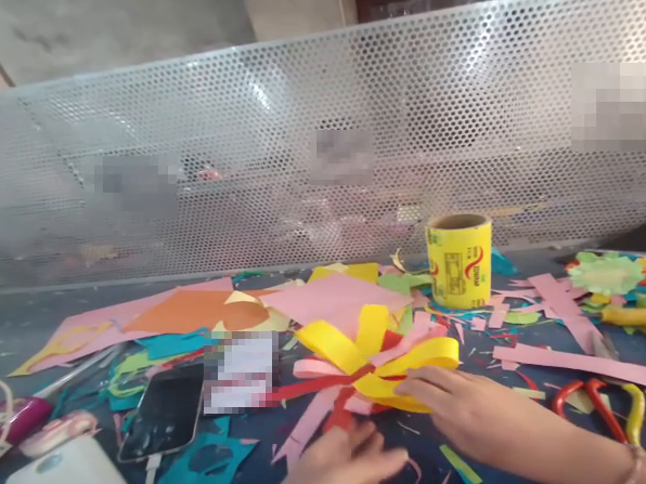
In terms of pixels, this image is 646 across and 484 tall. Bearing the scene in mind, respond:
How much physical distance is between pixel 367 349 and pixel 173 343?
12.70 inches

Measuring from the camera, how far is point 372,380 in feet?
1.053

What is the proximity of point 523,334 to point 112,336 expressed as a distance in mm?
649

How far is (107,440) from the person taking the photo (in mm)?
344

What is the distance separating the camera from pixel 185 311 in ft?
2.068

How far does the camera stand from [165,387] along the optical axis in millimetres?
408

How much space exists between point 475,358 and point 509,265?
0.994 feet

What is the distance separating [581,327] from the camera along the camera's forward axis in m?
0.388

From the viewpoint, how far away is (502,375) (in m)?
0.334

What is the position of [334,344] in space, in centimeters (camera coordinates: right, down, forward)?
(1.4, 16.0, 37.9)

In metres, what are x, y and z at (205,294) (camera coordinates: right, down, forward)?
(-0.235, 0.145, 0.694)

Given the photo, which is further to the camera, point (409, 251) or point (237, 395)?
point (409, 251)

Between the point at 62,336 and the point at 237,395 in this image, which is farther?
the point at 62,336

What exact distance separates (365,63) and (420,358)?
3.161 meters

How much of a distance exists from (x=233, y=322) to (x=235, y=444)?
27.3cm

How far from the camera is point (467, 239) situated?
0.426m

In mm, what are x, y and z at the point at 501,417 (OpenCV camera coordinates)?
(120, 156, 198)

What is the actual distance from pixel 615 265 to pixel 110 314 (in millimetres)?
884

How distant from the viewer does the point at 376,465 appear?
19.1 cm

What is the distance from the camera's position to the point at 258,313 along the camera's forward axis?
0.568 m
